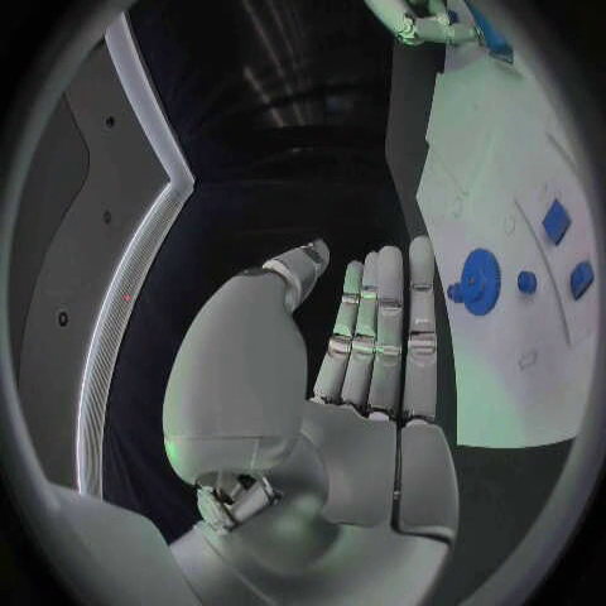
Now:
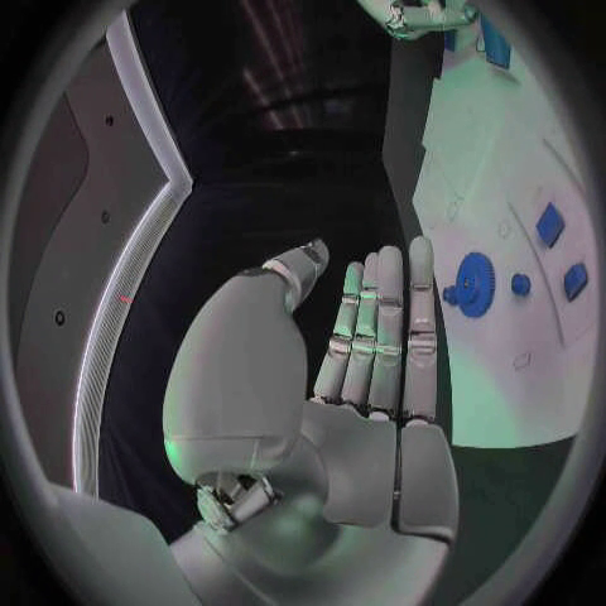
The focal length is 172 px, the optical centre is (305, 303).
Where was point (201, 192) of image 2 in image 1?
[202, 192]
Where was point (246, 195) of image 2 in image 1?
[248, 193]
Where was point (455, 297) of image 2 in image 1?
[460, 294]
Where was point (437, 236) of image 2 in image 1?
[442, 232]
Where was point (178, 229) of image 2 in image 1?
[180, 228]
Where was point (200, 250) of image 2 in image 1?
[201, 249]
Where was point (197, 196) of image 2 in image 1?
[198, 196]
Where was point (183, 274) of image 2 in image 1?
[185, 274]
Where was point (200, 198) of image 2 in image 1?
[201, 198]
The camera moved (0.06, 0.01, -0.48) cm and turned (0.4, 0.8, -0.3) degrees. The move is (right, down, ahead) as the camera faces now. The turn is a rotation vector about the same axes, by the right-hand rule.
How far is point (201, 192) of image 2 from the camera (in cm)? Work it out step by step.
In image 1: (202, 192)
Lens distortion: too large to triangulate
Depth by eye: about 114.7 cm
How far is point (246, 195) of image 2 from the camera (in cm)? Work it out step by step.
In image 1: (248, 193)
Lens distortion: too large to triangulate
Depth by eye: about 99.6 cm
